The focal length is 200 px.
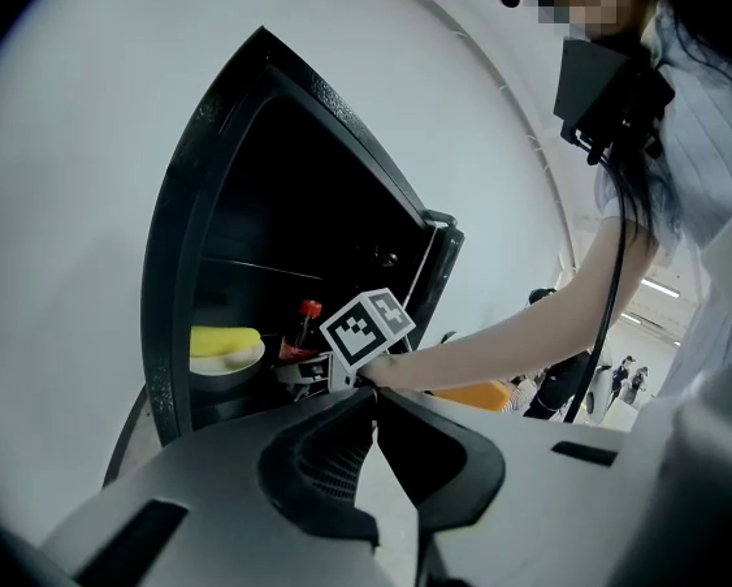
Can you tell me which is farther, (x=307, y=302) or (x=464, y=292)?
(x=464, y=292)

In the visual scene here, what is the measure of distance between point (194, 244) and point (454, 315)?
1.665 metres

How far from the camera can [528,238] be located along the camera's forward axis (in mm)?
1774

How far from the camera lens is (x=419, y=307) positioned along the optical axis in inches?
14.08

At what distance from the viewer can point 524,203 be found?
152.1 centimetres

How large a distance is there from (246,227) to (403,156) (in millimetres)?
883

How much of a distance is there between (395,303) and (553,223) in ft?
11.014

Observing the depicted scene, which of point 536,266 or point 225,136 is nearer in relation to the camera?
point 225,136

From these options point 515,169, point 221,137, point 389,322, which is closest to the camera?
point 221,137

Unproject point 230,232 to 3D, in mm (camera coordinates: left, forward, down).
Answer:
(279, 352, -124)

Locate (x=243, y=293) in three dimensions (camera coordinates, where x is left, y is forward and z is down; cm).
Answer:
(28.0, 41.3, 0.1)

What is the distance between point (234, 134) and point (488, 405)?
5.299ft

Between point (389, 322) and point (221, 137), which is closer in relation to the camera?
point (221, 137)

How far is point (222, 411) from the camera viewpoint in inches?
17.16

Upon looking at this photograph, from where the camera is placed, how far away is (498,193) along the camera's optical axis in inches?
50.83

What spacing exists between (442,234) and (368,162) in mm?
219

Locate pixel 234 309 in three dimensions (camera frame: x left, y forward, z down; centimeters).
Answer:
(30.4, 41.0, 3.7)

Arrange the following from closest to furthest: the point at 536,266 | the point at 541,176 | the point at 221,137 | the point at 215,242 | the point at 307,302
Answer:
the point at 221,137
the point at 307,302
the point at 215,242
the point at 541,176
the point at 536,266

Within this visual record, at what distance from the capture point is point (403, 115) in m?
0.788

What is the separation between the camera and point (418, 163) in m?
0.922

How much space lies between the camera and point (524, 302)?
7.410 ft

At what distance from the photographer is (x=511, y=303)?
6.678 ft

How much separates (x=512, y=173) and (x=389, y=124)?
1308 mm
